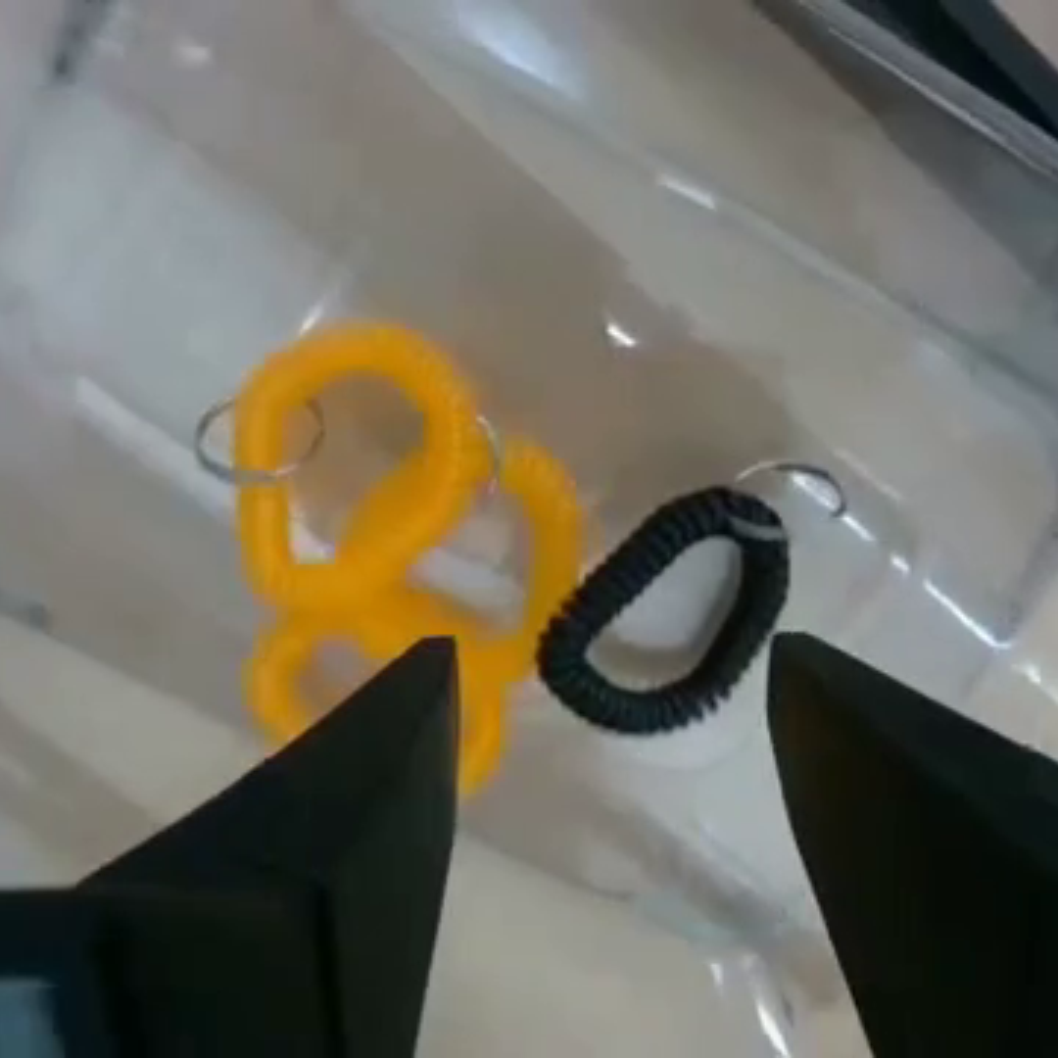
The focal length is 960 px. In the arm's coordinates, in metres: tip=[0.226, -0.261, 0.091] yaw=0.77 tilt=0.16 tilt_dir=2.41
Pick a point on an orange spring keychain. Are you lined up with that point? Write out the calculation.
Orange spring keychain: at (348, 601)
Spot straight below the gripper: (596, 516)
Gap right in the image ≈ -0.053 m
Gap up in the image ≈ -0.018 m
Image right, in the arm's axes = (cos(yaw), sin(yaw)) = (cos(0.77), sin(0.77)) = (0.718, 0.696)
Image up, in the arm's axes = (-sin(yaw), cos(yaw)) = (-0.696, 0.718)
Move = gap right × image right + gap up × image up = -0.053 × (0.718, 0.696) + (-0.018) × (-0.696, 0.718) = (-0.026, -0.050) m
Goal = tip + move = (0.226, -0.261) + (-0.026, -0.050) = (0.200, -0.311) m
Length of the move = √((-0.026)² + (-0.050)²) = 0.056 m
Lined up (within 0.02 m)? 0.056 ≥ 0.02, so no
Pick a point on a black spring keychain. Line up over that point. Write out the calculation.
Black spring keychain: at (718, 512)
Spot straight below the gripper: (596, 516)
Gap right in the image ≈ 0.026 m
Gap up in the image ≈ 0.001 m
Image right, in the arm's axes = (cos(yaw), sin(yaw)) = (cos(0.77), sin(0.77)) = (0.718, 0.696)
Image up, in the arm's axes = (-sin(yaw), cos(yaw)) = (-0.696, 0.718)
Move = gap right × image right + gap up × image up = 0.026 × (0.718, 0.696) + 0.001 × (-0.696, 0.718) = (0.018, 0.019) m
Goal = tip + move = (0.226, -0.261) + (0.018, 0.019) = (0.244, -0.242) m
Length of the move = √(0.018² + 0.019²) = 0.026 m
Lined up to begin with (within 0.02 m)? 0.026 ≥ 0.02, so no
